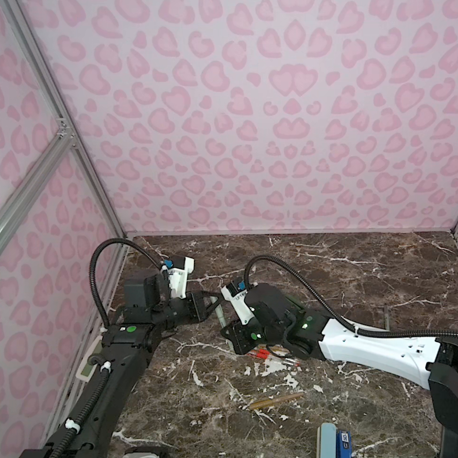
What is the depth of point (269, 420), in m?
0.837
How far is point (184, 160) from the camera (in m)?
1.058
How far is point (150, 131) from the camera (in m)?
0.987
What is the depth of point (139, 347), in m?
0.567
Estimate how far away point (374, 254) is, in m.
1.167
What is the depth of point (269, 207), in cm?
118.8
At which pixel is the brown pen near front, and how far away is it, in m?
(254, 405), 0.857 m
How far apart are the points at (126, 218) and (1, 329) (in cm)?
55.9
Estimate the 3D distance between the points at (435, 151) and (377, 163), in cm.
16.8
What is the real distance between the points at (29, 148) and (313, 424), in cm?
92.8
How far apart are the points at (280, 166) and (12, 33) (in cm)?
69.7
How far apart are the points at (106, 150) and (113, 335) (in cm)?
66.1
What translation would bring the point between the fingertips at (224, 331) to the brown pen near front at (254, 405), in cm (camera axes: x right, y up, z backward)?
6.7, -18.9, -4.6
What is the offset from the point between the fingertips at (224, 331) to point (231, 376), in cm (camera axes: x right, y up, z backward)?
0.5, -13.4, -9.7
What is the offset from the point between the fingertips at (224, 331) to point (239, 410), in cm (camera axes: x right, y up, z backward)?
3.1, -19.9, -4.6
